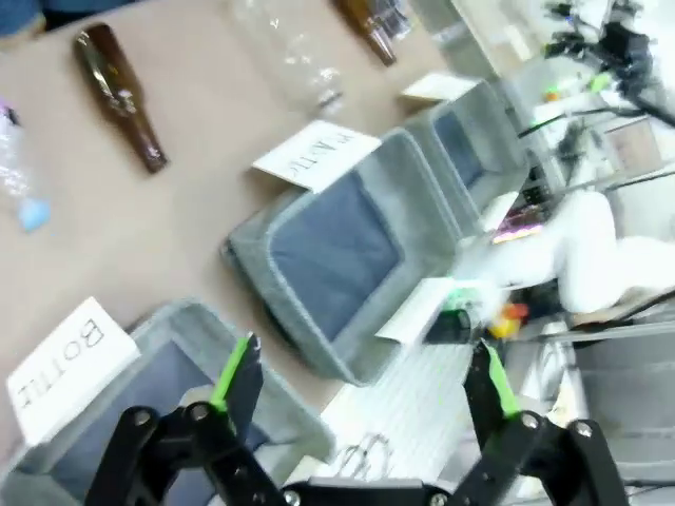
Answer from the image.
> I want to know how far the surface at x=359, y=234 is from the camera. Roughly is fine.
The depth is 0.56 metres.
> Estimate how far from the lens the surface at x=557, y=337 is. Roughly is fine.
Roughly 1.02 metres from the viewpoint.
> Can you tell how far the surface at x=220, y=334 is from the camera? Roughly is fine.
It's about 0.34 metres away.
> From where this photo was taken, how far away is the surface at x=430, y=222? Roughly is fine.
It's roughly 0.57 metres from the lens.
> Say the depth of the surface at x=57, y=64. Roughly is fine.
Roughly 0.32 metres from the viewpoint.
> is the surface at x=123, y=120 further away than 0.1 metres from cam
Answer yes or no.
Yes
> is the camera less than 2 metres away from the surface at x=392, y=431
Answer yes or no.
Yes
